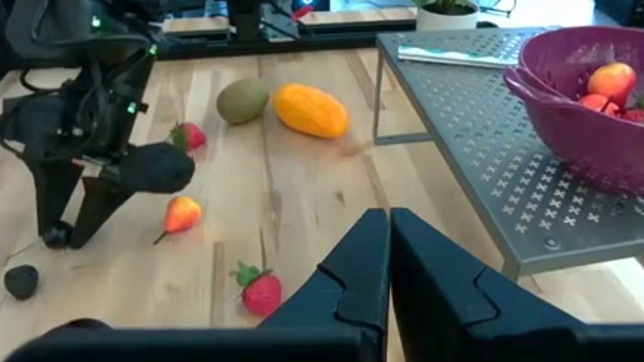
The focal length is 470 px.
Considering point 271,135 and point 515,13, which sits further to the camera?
point 515,13

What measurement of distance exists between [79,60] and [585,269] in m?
0.46

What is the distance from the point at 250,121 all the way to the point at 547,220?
1.378 feet

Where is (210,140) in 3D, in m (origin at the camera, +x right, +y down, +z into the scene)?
(-0.135, -0.050, 0.582)

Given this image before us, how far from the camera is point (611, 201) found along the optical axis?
0.28 metres

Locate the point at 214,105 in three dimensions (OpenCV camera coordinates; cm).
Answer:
(-14.5, -10.3, 64.8)

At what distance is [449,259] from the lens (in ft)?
0.25

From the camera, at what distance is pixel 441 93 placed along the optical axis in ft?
1.28

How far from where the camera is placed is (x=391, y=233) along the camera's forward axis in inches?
3.62

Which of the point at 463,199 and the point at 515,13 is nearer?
the point at 463,199

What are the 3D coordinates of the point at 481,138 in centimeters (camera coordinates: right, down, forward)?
(11.7, -3.1, 33.9)

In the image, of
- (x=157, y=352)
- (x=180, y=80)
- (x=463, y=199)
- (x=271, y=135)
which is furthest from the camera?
(x=180, y=80)

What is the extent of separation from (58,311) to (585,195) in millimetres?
401

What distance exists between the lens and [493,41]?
46.6cm

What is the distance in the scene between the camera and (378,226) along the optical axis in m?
0.09

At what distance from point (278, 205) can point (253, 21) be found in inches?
15.16

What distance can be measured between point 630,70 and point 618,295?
19.7 cm

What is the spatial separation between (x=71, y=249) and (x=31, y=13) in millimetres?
208

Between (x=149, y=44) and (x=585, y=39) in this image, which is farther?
(x=149, y=44)

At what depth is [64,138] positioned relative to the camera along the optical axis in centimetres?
39.6

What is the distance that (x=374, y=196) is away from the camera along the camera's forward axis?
1.633 ft

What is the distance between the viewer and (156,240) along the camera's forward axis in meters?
0.45

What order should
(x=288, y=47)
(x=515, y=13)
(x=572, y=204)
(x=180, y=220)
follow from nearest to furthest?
(x=572, y=204), (x=180, y=220), (x=288, y=47), (x=515, y=13)
